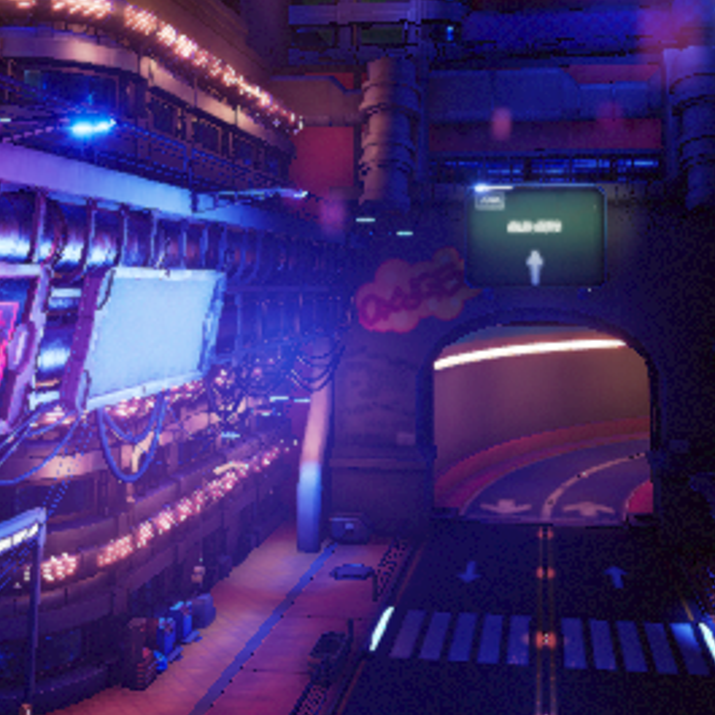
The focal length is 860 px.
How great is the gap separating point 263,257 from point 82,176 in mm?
13157

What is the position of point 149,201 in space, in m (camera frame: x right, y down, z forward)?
(-5.11, -4.05, 21.62)

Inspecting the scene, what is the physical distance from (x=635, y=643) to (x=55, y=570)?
2095 centimetres

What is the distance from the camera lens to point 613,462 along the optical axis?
6764 centimetres

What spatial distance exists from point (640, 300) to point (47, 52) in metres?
31.6

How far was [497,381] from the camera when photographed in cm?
6825

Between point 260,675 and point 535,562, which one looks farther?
point 535,562

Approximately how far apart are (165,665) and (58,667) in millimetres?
3671

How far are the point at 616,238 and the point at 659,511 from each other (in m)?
14.3

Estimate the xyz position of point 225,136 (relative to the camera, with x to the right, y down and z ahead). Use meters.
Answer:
(-6.25, -10.76, 40.53)

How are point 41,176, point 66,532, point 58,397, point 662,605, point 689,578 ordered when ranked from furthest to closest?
point 689,578
point 662,605
point 66,532
point 58,397
point 41,176

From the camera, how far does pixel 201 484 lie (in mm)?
39701

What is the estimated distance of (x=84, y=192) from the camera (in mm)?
18646

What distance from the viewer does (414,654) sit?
114 ft

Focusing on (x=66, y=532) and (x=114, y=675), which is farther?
(x=114, y=675)

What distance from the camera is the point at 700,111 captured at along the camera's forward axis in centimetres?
4107

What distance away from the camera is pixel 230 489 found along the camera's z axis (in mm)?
42439

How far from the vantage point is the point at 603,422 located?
7755 cm

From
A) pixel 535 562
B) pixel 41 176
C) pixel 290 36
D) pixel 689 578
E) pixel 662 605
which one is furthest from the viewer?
pixel 290 36

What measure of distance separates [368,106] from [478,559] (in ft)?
77.3

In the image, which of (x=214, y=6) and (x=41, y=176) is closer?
(x=41, y=176)

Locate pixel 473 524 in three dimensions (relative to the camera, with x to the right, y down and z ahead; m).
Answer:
(6.77, 8.74, 51.60)

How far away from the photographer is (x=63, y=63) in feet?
95.0
